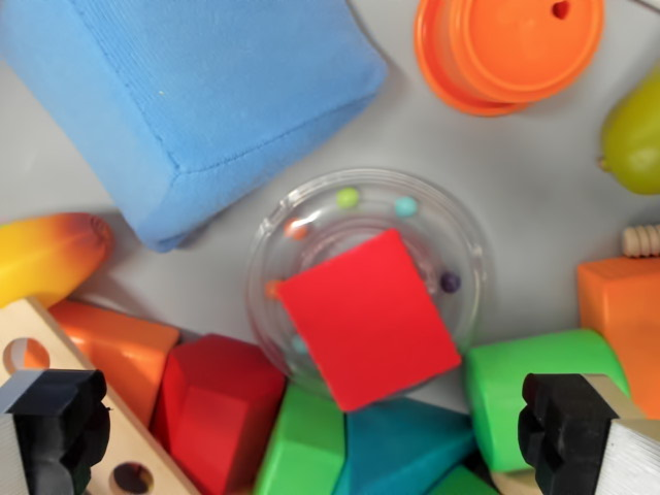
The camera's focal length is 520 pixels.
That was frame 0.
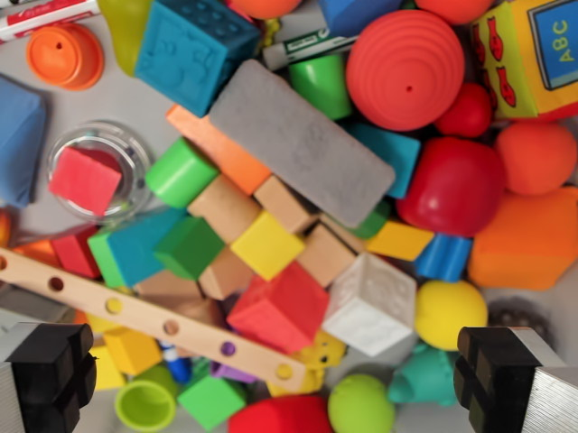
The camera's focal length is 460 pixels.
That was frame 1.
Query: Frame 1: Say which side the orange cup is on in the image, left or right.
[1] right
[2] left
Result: [2] left
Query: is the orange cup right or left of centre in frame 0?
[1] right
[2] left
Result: [1] right
